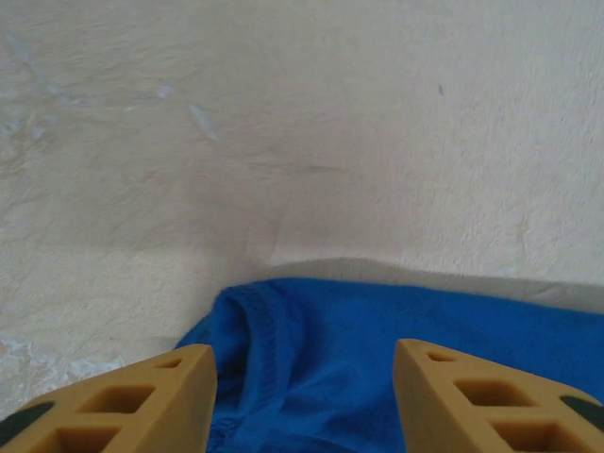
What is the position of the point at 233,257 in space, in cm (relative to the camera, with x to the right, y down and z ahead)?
(-2.2, 1.1, 12.8)

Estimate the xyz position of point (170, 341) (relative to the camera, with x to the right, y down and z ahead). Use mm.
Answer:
(-47, 43, 134)

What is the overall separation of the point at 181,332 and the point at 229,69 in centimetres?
9.3

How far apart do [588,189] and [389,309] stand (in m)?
0.08

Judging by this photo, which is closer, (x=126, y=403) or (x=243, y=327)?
(x=126, y=403)

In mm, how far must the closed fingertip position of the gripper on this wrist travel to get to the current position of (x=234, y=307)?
30

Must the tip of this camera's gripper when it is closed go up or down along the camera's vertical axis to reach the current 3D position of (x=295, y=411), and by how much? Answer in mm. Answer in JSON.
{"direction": "down", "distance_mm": 30}

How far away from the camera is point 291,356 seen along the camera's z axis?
120mm

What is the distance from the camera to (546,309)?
0.388 ft

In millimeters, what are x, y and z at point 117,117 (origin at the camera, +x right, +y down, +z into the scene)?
(-61, -36, 122)

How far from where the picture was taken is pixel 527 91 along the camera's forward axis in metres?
0.12

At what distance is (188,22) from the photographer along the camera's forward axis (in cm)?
11.7

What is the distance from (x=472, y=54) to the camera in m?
0.11

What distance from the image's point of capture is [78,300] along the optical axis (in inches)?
5.24

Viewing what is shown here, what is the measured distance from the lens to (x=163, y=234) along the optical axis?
0.419 ft

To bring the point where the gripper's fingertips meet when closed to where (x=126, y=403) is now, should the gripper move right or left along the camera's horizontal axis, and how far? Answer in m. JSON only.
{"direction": "left", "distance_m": 0.035}

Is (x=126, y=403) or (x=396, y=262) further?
(x=396, y=262)

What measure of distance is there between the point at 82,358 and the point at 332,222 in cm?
10.6

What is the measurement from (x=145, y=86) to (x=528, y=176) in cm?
12.9

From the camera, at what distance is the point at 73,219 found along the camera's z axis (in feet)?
0.42

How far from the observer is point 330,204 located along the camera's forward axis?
123mm

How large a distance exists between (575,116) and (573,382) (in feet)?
0.28

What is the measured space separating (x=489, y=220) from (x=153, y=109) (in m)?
0.12

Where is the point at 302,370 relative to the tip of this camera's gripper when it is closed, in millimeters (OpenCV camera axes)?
(1, 14, 28)

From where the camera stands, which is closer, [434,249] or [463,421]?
[463,421]
